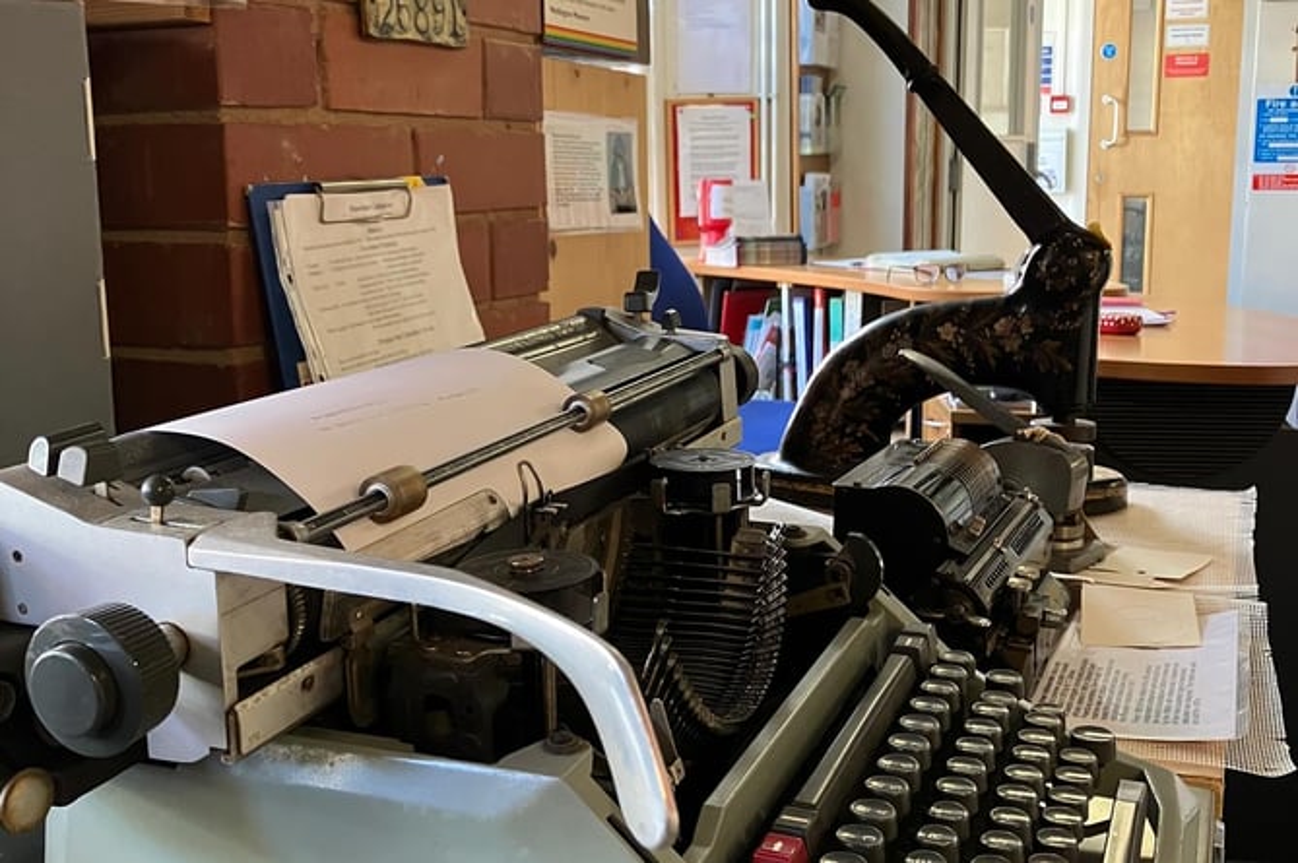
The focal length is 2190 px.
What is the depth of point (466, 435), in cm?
167.4
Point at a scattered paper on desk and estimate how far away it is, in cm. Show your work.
Position in the image: (1151, 685)
Endpoints: (1037, 687), (1238, 683)
Apparent size = √((1238 - 1037)² + (687 - 683)²) = 201 px
True size ≈ 19.1 cm
Depth = focal length · true size / apparent size = 2190 · 19.1 / 201 = 208.1 cm
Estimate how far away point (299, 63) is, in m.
2.026
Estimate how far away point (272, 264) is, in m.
2.007
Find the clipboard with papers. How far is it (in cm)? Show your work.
Position in the image: (359, 274)
Endpoints: (259, 255), (472, 297)
Apparent size = √((472 - 259)² + (297 - 255)²) = 217 px
True size ≈ 20.7 cm
Depth = focal length · true size / apparent size = 2190 · 20.7 / 217 = 208.9 cm
